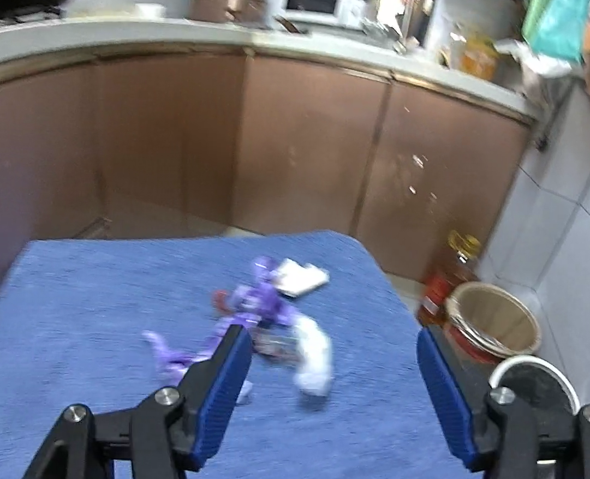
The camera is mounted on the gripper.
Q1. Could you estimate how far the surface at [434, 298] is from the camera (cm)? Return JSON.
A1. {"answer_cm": 97.8}

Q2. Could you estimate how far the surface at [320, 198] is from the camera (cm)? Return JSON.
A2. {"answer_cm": 109.3}

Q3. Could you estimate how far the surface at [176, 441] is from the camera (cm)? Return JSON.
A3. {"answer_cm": 6.5}

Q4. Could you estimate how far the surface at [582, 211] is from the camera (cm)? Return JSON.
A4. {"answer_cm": 63.4}

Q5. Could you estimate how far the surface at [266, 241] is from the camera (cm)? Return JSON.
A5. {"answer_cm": 53.0}

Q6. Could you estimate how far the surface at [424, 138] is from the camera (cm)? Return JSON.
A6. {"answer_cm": 89.3}

